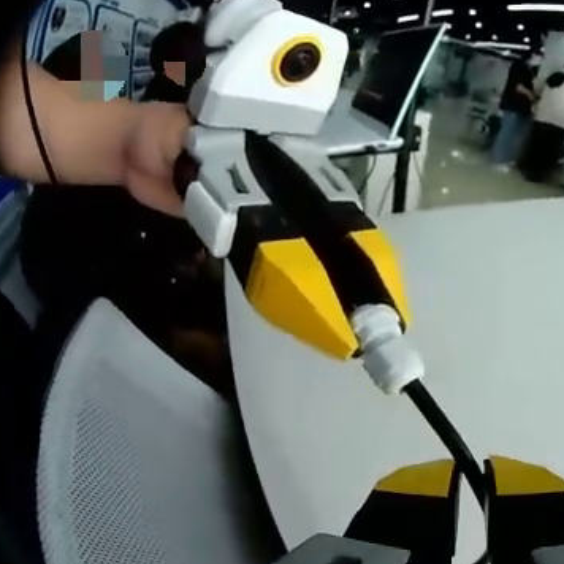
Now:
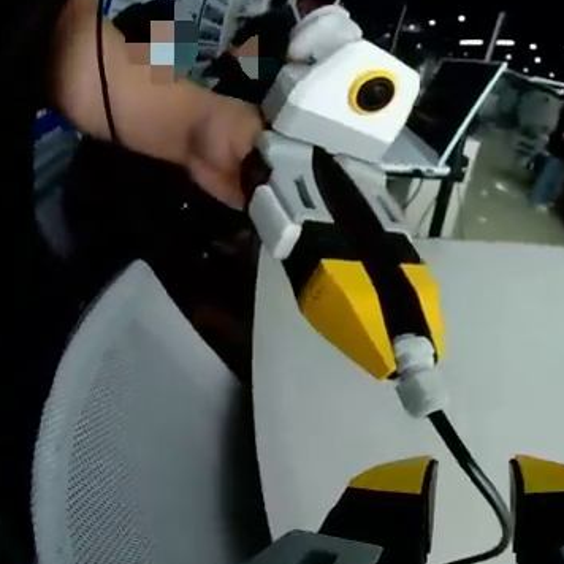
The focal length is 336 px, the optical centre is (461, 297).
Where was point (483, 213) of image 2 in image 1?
[445, 183]
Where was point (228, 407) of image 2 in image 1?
[220, 428]
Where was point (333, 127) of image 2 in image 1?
[260, 106]
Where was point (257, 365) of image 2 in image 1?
[239, 379]
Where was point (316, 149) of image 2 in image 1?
[247, 134]
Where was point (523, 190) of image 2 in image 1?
[482, 154]
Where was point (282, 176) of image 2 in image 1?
[213, 168]
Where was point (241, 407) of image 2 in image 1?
[233, 426]
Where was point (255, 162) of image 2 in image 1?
[184, 160]
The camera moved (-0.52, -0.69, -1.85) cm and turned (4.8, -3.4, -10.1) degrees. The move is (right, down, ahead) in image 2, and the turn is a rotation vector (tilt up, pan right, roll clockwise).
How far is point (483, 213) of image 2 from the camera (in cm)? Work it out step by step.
Match in image 1: (445, 183)
Lens distortion: small
With the camera's turn undone = (445, 183) rotated by (-4.8, 3.4, 10.1) degrees = (482, 214)
Parallax in x = 482 - 483 = -1 px, too small to triangulate
Estimated depth: about 310.0 cm
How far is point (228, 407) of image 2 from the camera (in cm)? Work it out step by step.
Match in image 1: (220, 428)
Lens distortion: too large to triangulate
Estimated depth: about 28.8 cm
